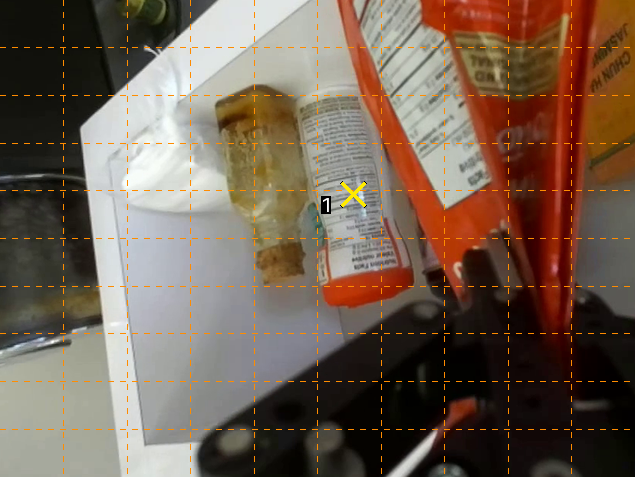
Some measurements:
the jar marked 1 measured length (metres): 0.144
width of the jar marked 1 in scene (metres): 0.051
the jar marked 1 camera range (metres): 0.362
